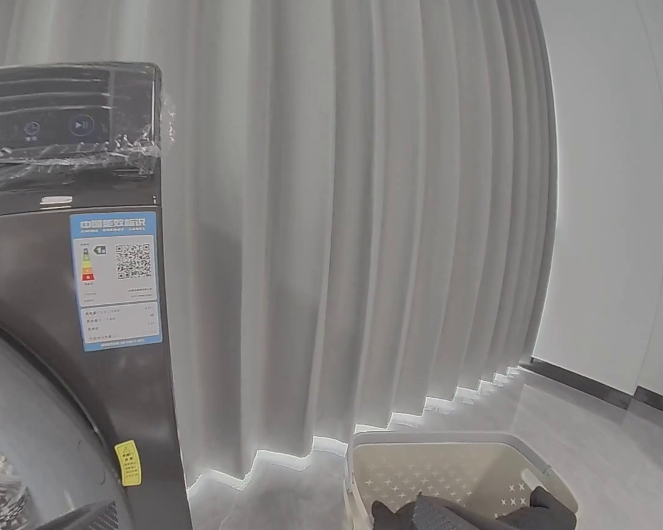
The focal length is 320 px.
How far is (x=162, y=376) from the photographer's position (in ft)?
0.78

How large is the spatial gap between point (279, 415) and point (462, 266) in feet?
3.12

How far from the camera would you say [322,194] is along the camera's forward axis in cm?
82.7

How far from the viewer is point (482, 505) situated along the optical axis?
21.74 inches

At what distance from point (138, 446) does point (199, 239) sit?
0.55 meters

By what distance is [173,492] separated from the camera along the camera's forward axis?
24.3cm

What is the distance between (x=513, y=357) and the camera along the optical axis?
1856 millimetres

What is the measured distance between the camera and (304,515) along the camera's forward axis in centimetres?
66.3

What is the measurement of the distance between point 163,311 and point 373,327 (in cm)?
90.0

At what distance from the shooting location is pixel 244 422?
743mm

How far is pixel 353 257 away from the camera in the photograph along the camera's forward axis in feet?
3.13

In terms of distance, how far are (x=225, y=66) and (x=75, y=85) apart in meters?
0.58

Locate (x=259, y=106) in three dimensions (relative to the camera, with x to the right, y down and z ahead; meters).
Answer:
(-0.155, -0.387, 0.737)

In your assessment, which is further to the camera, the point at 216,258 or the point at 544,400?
the point at 544,400

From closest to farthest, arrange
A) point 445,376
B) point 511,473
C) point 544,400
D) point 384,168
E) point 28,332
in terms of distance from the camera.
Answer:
point 28,332
point 511,473
point 384,168
point 445,376
point 544,400

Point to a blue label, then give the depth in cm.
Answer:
(116,278), 21.1 cm

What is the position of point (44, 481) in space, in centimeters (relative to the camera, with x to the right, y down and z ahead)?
(-23.1, 16.8, 14.8)

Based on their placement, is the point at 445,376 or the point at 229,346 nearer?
the point at 229,346
